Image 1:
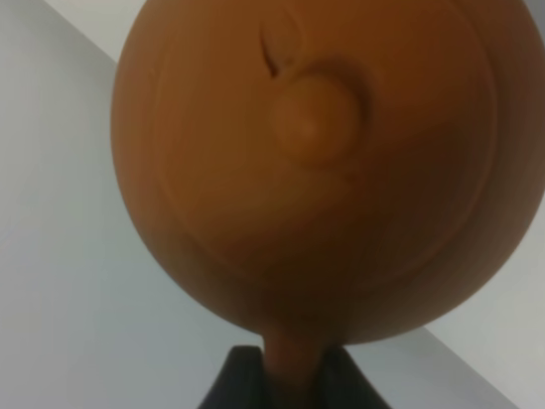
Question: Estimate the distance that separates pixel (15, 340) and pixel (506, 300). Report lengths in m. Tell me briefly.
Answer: approx 0.296 m

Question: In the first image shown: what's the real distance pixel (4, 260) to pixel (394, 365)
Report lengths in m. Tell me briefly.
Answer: Close to 0.270 m.

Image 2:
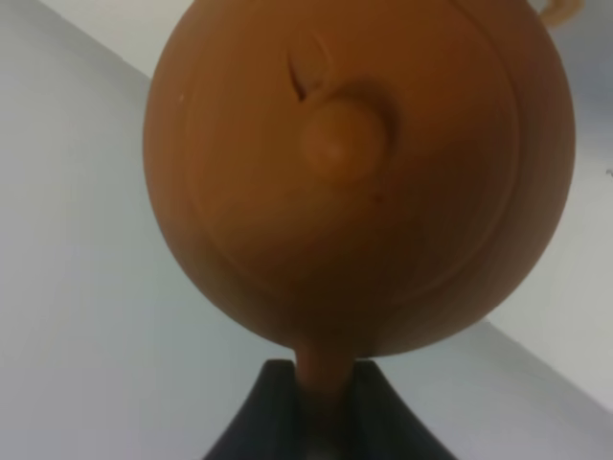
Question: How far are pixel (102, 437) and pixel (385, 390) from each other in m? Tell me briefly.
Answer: About 0.333 m apart.

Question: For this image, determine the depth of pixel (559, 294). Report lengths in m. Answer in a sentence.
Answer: I'd estimate 0.337 m.

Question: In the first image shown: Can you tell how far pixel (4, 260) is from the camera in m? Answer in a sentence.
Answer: I'd estimate 0.393 m.

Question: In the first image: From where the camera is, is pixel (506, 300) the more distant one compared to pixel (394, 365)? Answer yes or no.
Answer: no

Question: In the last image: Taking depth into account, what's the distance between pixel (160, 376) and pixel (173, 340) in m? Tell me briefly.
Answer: Roughly 0.026 m.

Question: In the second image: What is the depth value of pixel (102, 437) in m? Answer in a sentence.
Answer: The depth is 0.382 m.

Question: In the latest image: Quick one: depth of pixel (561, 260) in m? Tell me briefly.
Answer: Roughly 0.311 m from the viewpoint.

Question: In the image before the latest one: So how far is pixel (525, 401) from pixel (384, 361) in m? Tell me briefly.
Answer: Around 0.094 m.

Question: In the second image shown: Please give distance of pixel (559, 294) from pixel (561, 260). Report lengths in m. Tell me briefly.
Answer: Roughly 0.035 m.

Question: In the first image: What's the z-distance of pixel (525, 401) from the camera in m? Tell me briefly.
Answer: About 0.399 m.

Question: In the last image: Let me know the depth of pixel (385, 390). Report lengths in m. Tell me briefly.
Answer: Close to 0.103 m.

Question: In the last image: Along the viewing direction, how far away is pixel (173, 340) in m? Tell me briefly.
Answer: Roughly 0.411 m.

